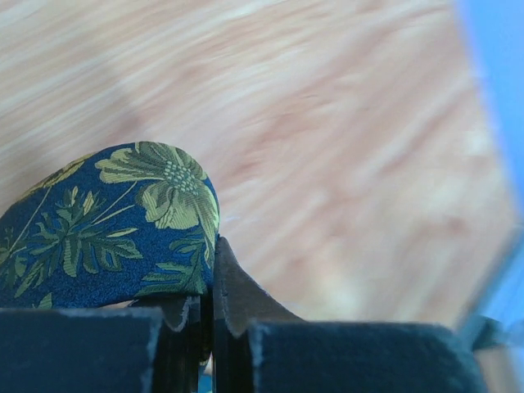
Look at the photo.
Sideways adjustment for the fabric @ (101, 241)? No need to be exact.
Roughly 28 millimetres left for the fabric @ (101, 241).

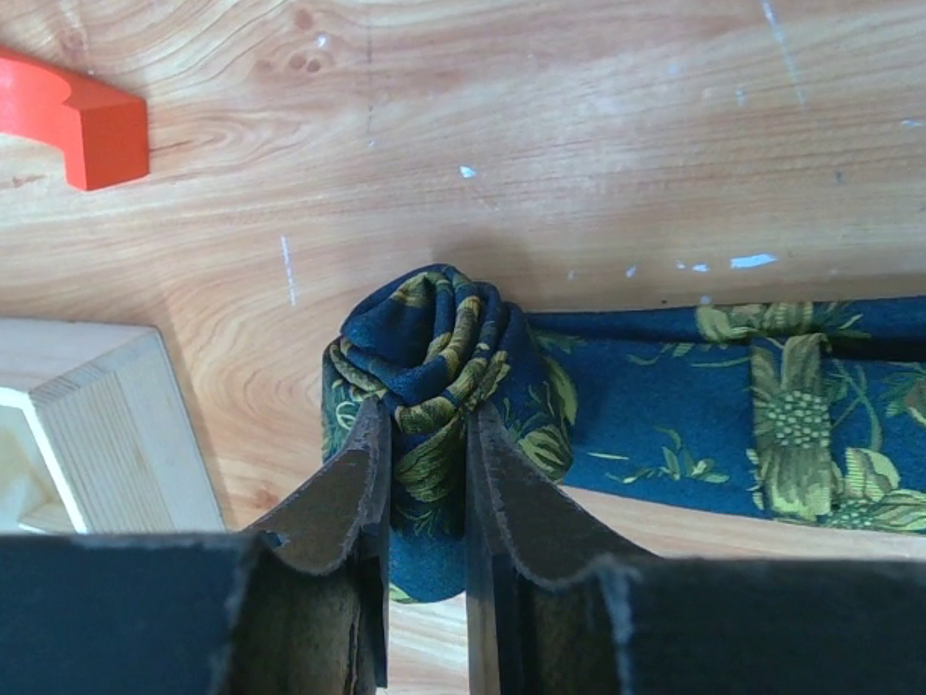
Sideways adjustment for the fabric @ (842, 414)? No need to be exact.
Roughly 83 millimetres right for the fabric.

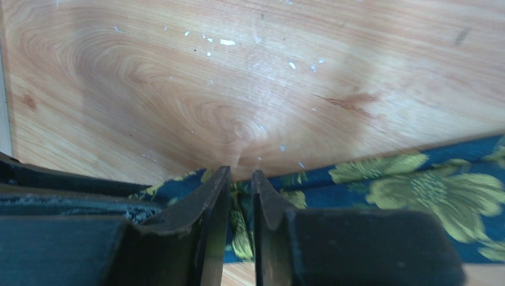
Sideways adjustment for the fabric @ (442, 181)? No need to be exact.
Roughly 96 millimetres right for the fabric.

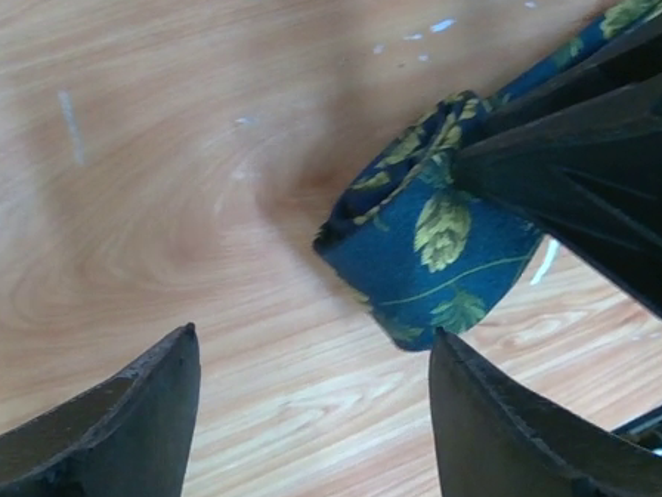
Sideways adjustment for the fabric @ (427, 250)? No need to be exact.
Roughly 34 millimetres right for the fabric.

